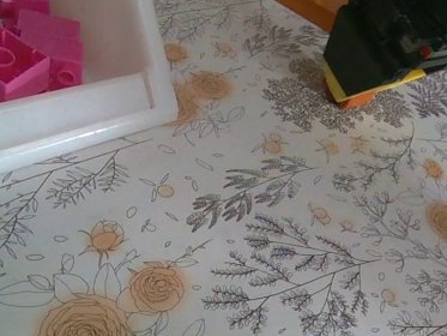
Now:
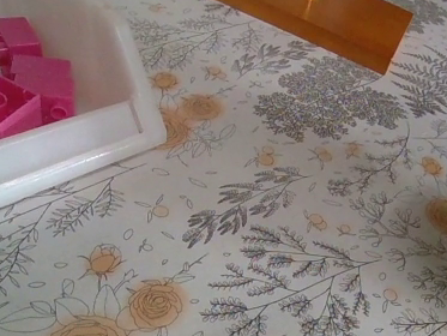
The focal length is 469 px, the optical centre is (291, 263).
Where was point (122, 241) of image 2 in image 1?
[125, 219]
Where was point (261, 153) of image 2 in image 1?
[269, 139]
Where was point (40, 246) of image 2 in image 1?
[39, 217]
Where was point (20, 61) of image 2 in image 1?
[27, 17]
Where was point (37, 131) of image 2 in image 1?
[46, 96]
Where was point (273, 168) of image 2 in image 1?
[280, 156]
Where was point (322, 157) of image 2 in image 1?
[329, 150]
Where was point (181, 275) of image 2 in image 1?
[184, 259]
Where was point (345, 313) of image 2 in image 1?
[344, 311]
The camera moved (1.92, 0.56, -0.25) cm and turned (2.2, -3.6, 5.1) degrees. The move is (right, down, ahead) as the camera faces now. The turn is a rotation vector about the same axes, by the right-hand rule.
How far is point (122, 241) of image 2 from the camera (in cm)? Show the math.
In image 1: (125, 219)
Lens distortion: small
Corrected for the turn = (125, 219) rotated by (-2.2, 3.6, -5.1) degrees = (155, 251)
Disparity in x = 155 - 122 = 33 px
Pixels from centre = 155 - 291 = -136 px
Depth = (focal length * move right - pixels from centre * move ahead) / disparity = (469 * 1.92 - (-136) * (-0.25)) / 33 = (900.48 - 34) / 33 = 866.48 / 33 = 26.3 cm
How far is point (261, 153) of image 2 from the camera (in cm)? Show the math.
In image 1: (269, 139)
Lens distortion: small
Corrected for the turn = (269, 139) rotated by (-2.2, 3.6, -5.1) degrees = (288, 159)
Disparity in x = 288 - 261 = 27 px
Pixels from centre = 288 - 291 = -3 px
Depth = (focal length * move right - pixels from centre * move ahead) / disparity = (469 * 1.92 - (-3) * (-0.25)) / 27 = (900.48 - 0.75) / 27 = 899.73 / 27 = 33.3 cm
